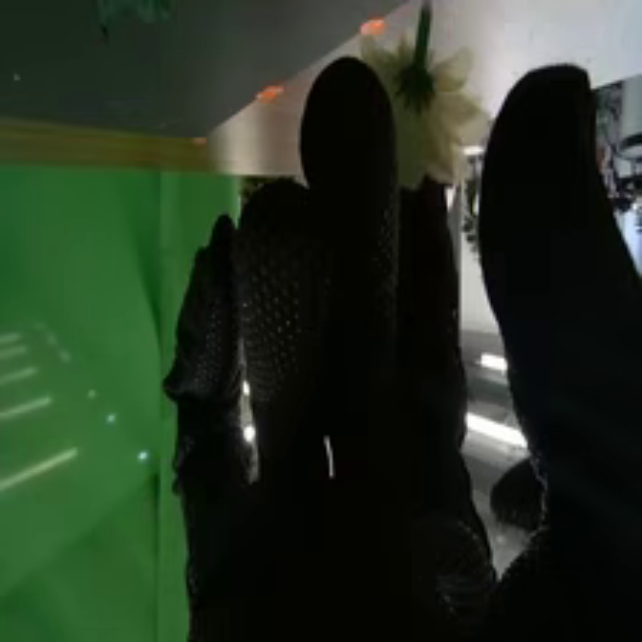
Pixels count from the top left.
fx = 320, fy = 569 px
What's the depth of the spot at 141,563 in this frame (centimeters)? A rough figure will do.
120 centimeters

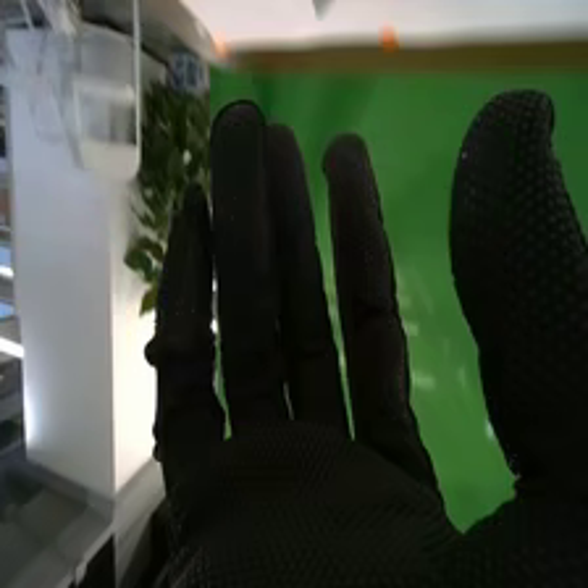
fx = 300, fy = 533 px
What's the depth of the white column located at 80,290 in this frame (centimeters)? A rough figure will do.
262 centimeters

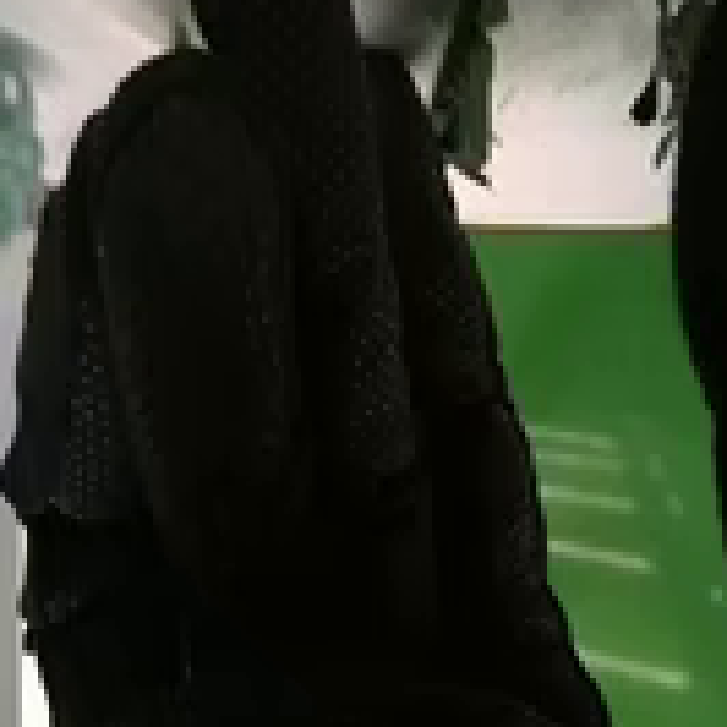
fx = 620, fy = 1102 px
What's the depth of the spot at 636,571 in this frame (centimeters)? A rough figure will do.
113 centimeters

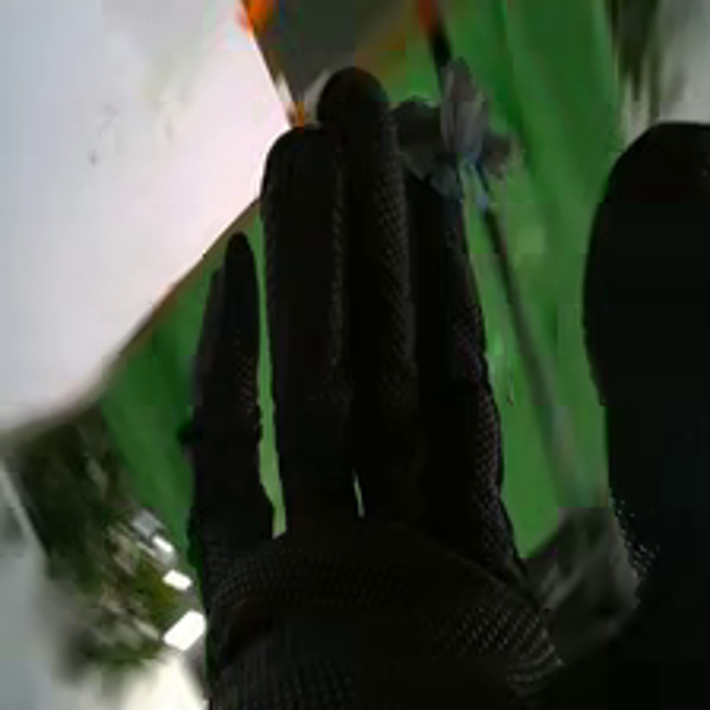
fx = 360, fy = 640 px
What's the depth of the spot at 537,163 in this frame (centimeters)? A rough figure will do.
128 centimeters

